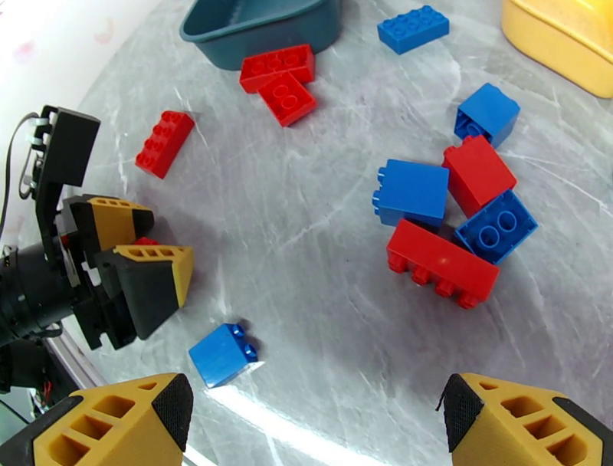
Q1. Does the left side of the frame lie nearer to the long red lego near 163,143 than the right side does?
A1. yes

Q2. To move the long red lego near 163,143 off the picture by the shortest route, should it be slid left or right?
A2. left

